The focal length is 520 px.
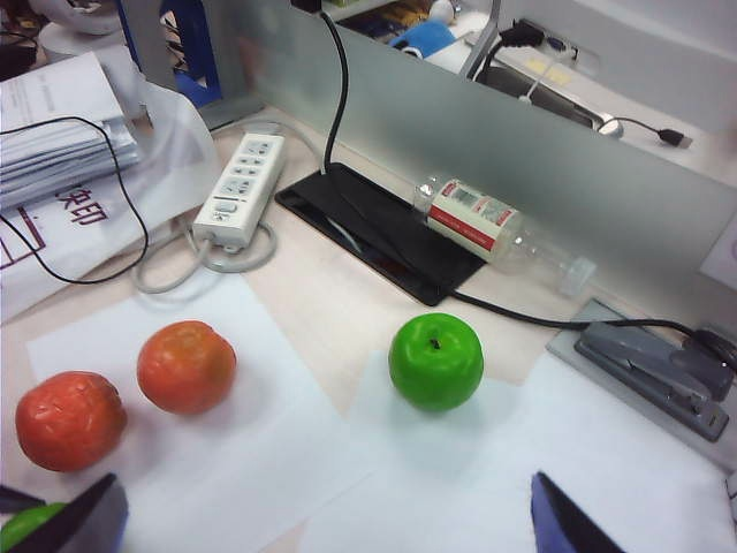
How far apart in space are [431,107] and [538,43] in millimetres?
163

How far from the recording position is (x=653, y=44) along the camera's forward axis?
528 millimetres

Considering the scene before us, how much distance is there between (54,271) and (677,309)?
0.630 metres

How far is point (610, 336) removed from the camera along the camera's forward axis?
479 millimetres

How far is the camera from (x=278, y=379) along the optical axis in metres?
0.487

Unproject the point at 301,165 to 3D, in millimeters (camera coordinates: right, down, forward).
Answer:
(-101, -149, 715)

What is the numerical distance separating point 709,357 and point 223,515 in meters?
0.448

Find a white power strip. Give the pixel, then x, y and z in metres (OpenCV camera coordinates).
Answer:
(238,188), at (-0.160, -0.101, 0.616)

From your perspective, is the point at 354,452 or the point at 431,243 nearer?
the point at 354,452

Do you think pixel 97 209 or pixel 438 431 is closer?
pixel 438 431

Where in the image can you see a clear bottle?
(498, 230)

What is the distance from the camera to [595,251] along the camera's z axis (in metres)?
0.545

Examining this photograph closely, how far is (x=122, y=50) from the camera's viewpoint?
789 millimetres

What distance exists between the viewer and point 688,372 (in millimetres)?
435

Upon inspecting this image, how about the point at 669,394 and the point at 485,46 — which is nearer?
the point at 669,394

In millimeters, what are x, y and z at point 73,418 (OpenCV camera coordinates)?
(-223, 106, 388)

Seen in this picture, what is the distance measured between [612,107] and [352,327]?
1.489ft

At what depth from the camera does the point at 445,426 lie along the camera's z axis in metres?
0.456

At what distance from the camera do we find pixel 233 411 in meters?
0.464
